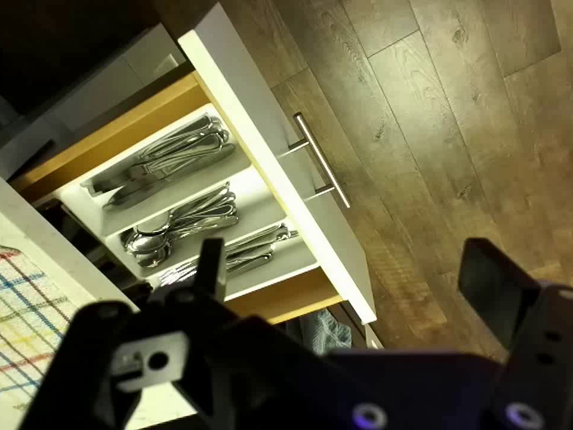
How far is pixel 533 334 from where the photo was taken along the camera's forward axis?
97 mm

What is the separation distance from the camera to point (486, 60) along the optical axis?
1.229 metres

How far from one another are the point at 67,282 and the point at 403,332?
1.596 m

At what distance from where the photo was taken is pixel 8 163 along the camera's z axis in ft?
1.826

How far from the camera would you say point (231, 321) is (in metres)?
0.104

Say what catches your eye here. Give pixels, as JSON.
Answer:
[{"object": "bar handle", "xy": [323, 161]}]

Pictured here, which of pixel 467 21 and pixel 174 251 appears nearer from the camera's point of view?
pixel 174 251

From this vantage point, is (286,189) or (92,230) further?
(92,230)

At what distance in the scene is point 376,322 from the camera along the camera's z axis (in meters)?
1.837

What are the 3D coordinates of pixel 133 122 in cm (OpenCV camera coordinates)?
(-17.9, -10.9, 50.3)

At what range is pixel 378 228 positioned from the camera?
1.567 metres

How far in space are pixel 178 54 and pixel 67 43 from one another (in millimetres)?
394

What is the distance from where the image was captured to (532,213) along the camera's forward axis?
1511 mm

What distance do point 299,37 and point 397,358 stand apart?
1.224 m

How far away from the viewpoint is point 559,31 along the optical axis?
3.875 ft

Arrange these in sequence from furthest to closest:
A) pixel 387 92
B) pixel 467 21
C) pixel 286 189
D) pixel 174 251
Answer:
pixel 387 92 > pixel 467 21 > pixel 174 251 > pixel 286 189

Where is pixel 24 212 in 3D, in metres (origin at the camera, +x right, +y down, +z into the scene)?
(-0.303, -0.003, 0.492)

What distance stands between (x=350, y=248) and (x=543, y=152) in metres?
1.004
